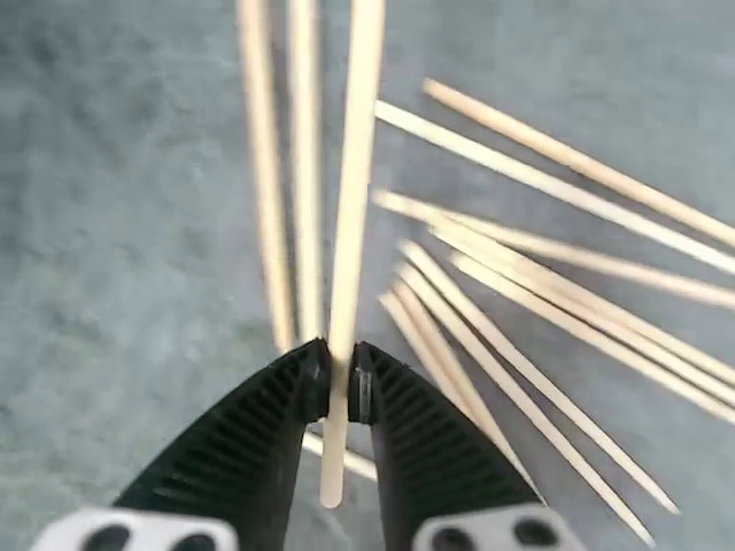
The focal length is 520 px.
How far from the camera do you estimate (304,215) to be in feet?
0.558

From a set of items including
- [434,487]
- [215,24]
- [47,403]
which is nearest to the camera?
[434,487]

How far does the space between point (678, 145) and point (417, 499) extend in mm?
157

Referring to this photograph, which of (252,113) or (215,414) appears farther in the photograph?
(252,113)

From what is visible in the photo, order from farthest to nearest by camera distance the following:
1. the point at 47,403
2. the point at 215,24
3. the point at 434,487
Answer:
the point at 47,403, the point at 215,24, the point at 434,487

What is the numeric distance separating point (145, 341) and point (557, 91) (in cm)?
16.0

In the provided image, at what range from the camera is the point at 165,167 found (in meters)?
0.159

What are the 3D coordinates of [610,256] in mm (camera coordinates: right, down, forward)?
(85, -7, 191)

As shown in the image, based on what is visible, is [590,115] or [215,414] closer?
[215,414]

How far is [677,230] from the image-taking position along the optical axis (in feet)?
0.625

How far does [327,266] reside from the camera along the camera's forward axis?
0.178m

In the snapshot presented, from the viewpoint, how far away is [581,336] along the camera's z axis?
0.662 feet

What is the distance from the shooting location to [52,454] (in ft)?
0.619

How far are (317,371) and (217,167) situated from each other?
8.0 centimetres

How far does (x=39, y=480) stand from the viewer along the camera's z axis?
0.629ft

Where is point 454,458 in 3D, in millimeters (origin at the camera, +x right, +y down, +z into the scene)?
(13, 33, 93)

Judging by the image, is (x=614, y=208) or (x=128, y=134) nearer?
(x=128, y=134)

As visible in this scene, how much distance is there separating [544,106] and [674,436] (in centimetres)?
15.9

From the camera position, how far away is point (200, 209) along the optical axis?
165 mm

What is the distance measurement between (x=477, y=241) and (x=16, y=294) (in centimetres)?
15.2

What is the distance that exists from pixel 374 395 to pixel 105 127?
4.43 inches

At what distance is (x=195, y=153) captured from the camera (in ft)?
0.520

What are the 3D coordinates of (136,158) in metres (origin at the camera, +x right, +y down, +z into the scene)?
(-0.073, -0.035, 0.157)
